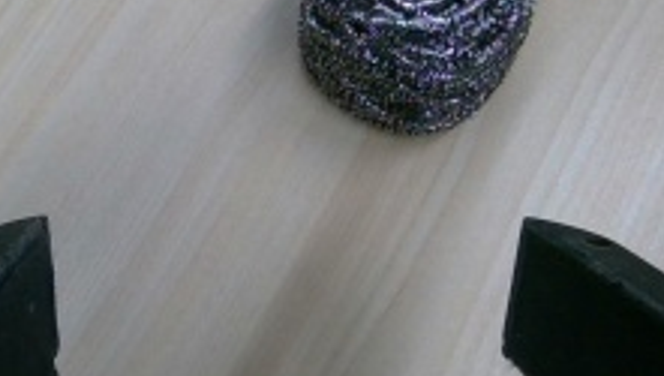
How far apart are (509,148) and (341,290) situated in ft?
0.20

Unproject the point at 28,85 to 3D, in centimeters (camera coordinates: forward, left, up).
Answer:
(18.0, 8.8, 3.0)

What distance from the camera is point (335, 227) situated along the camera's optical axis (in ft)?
0.58

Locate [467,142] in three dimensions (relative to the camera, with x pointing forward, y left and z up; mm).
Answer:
(190, -36, 12)

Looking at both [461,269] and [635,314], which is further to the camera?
[461,269]

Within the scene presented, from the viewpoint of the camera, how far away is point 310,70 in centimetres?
18.1

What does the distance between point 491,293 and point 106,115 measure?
11.6 centimetres

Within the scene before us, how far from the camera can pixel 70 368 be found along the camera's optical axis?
159mm

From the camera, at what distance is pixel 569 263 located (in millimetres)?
90

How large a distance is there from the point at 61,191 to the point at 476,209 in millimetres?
114

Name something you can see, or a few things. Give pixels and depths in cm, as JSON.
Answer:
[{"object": "scourer", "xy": [416, 1], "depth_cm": 15.6}]

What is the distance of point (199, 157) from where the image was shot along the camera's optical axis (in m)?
0.18

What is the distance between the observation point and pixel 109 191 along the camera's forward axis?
17.4 centimetres

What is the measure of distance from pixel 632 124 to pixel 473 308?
70 mm

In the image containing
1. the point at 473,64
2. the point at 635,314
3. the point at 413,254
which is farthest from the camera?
the point at 413,254

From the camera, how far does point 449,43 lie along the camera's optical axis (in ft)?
0.51

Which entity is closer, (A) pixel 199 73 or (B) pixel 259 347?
(B) pixel 259 347

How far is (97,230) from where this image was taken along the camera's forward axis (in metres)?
0.17
